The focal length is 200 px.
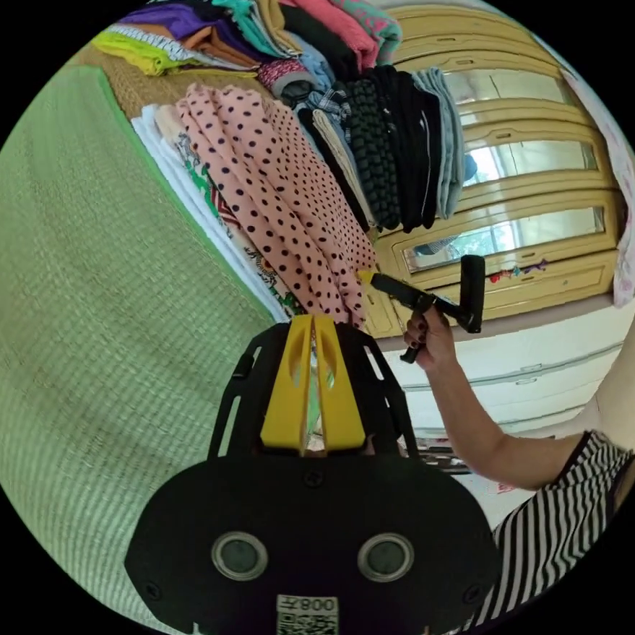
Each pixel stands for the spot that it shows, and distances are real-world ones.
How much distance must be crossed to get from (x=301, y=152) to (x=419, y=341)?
1.356ft

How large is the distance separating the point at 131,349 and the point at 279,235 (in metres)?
0.222

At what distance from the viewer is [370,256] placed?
0.477 meters

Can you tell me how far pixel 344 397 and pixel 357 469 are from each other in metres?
0.031

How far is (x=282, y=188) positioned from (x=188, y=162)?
0.137m

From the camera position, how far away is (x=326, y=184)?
391 millimetres

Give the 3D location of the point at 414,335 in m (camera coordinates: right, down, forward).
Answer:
(0.153, 0.027, 0.300)

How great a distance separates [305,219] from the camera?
0.943 feet

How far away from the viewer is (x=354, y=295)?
336 millimetres

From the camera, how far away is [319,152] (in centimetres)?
44.2

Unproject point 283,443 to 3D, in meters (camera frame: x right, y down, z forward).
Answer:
(-0.011, 0.042, 0.060)

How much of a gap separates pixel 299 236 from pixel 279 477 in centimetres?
27.4

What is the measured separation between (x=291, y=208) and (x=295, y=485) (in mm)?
310

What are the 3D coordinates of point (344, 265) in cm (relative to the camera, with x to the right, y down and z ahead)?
(4.3, -8.5, 32.4)

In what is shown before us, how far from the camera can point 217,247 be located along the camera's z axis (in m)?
0.259

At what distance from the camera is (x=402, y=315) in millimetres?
1378

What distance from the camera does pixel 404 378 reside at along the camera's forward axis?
1871 millimetres

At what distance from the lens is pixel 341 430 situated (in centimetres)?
6.4
